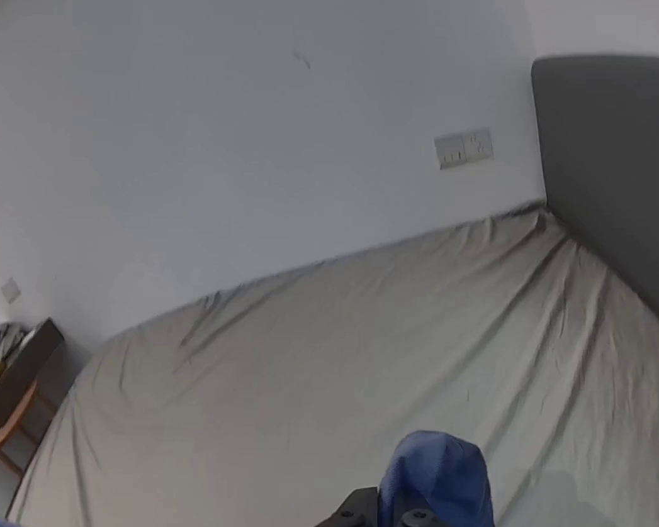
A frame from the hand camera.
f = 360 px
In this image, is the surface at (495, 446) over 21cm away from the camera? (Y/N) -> Y.
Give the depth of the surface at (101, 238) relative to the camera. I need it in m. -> Roughly 1.330m.
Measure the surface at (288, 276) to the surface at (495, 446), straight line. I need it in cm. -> Roughly 95.5cm.
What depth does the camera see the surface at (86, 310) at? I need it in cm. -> Roughly 150.5cm.
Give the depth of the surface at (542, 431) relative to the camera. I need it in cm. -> Roughly 46.0cm.
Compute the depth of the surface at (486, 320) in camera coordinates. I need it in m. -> Roughly 0.749m.
